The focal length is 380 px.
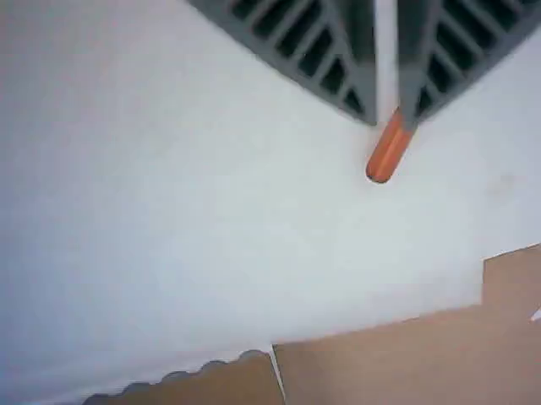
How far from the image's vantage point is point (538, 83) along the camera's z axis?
0.226 meters

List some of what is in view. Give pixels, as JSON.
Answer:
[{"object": "orange bolt", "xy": [387, 153]}]
